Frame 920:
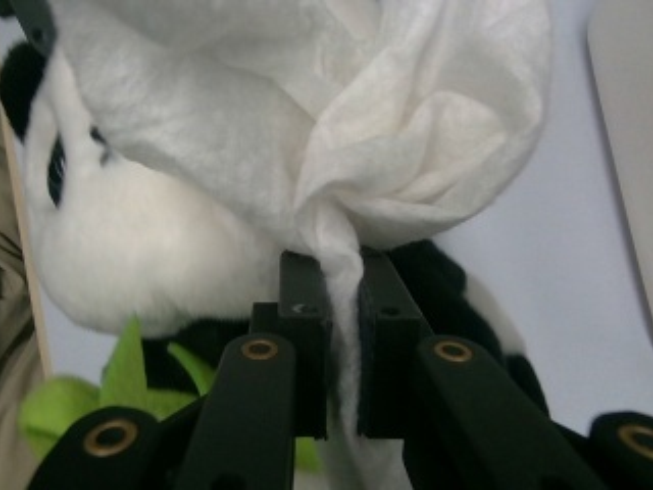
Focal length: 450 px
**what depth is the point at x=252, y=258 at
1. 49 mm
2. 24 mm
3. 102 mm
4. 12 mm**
3

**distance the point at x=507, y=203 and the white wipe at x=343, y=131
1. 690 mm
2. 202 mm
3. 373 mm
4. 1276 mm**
2

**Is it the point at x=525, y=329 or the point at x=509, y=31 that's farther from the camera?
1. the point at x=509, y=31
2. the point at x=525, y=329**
2

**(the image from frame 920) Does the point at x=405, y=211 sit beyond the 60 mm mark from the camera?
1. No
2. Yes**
2

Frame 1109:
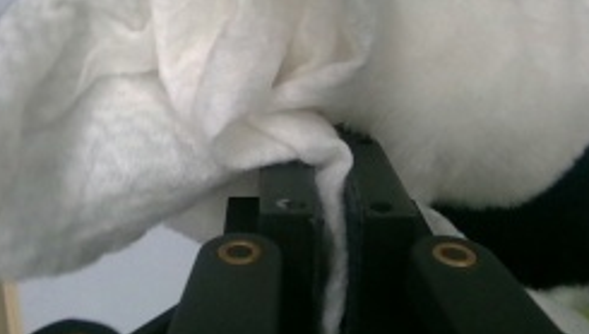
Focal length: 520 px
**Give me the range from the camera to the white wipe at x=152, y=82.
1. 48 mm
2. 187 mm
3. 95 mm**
3

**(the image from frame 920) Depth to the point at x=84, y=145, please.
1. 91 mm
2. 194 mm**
1

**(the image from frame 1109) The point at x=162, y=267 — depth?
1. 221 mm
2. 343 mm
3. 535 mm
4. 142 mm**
1

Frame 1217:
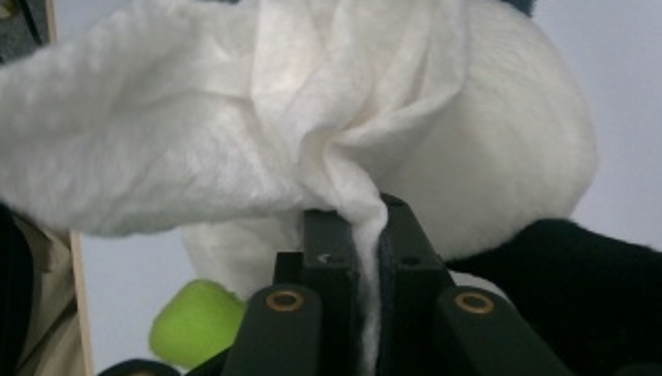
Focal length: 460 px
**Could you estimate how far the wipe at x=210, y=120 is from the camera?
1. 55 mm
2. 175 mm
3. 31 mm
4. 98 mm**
4

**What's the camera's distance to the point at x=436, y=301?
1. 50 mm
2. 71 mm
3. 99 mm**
2

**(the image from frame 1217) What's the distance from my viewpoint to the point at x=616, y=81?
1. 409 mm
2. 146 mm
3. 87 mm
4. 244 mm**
4

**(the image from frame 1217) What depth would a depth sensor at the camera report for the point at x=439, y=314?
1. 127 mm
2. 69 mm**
2

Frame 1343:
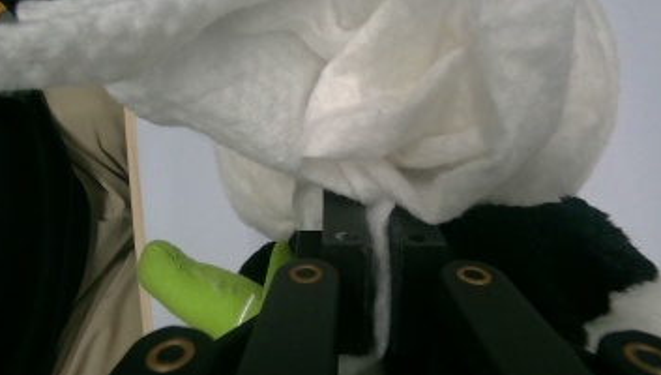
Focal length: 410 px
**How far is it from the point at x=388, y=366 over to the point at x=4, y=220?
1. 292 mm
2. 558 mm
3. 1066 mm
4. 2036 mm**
1

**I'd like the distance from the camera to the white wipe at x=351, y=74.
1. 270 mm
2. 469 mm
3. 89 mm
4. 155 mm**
3

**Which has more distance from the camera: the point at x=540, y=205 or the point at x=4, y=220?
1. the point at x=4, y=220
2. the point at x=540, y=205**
1

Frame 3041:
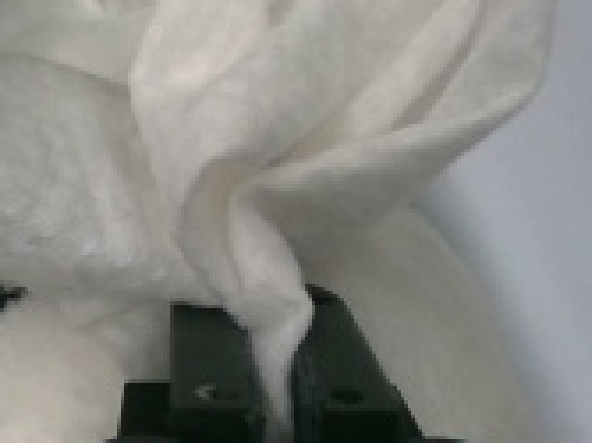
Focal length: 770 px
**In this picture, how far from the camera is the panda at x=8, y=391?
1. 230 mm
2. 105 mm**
2

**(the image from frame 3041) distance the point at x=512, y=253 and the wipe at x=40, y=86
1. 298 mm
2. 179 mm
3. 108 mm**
2

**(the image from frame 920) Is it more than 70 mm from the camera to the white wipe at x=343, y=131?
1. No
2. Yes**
2

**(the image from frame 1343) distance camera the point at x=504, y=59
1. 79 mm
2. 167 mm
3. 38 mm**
1

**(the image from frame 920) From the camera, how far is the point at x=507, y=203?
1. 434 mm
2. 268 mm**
2

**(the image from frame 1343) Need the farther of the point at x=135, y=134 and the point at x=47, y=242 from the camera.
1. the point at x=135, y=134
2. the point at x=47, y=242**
2

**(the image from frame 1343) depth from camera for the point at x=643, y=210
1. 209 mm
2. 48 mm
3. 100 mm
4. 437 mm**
1

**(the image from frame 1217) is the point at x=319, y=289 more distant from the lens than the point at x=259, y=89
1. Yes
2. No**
2

